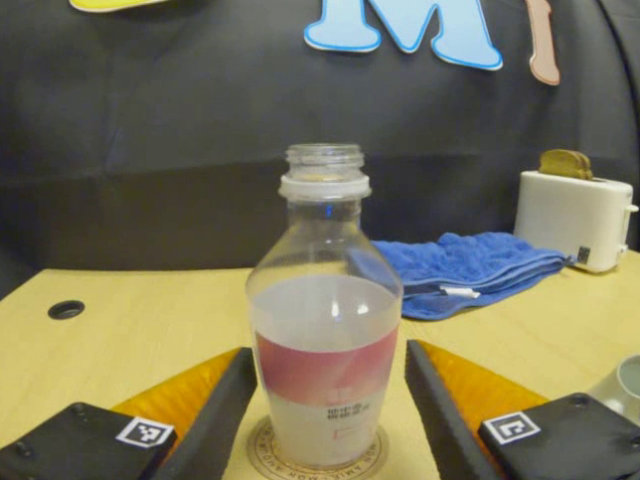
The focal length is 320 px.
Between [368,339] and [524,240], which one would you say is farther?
[524,240]

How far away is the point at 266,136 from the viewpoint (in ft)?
1.396

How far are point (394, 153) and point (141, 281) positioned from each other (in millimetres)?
452

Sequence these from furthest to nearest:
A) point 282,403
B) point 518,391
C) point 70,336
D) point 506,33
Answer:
point 506,33, point 70,336, point 282,403, point 518,391

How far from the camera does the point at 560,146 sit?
554 millimetres

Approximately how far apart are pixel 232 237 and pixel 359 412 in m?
0.383

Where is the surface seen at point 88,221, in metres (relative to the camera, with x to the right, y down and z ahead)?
(-0.362, -0.024, 0.402)

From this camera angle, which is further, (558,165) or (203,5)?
(558,165)

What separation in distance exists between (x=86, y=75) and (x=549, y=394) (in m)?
0.714

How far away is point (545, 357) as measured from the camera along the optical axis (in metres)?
0.227

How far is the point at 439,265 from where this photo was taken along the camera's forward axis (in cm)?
42.7

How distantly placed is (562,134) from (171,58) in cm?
82.2

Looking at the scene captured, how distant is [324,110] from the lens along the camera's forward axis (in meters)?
0.431

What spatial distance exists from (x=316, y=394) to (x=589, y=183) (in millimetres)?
547

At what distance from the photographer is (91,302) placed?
1.134 ft

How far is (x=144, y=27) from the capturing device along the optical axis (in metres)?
0.329

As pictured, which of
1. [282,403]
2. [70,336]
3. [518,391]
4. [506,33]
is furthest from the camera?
[506,33]

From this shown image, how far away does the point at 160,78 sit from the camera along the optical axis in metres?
0.365

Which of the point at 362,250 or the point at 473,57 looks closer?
the point at 362,250

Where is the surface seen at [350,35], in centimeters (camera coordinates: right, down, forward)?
(4.8, -36.1, 39.8)

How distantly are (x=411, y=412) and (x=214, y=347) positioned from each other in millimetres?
195

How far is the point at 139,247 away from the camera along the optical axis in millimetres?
436

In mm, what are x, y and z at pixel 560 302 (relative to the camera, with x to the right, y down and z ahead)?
(313, 103, 324)
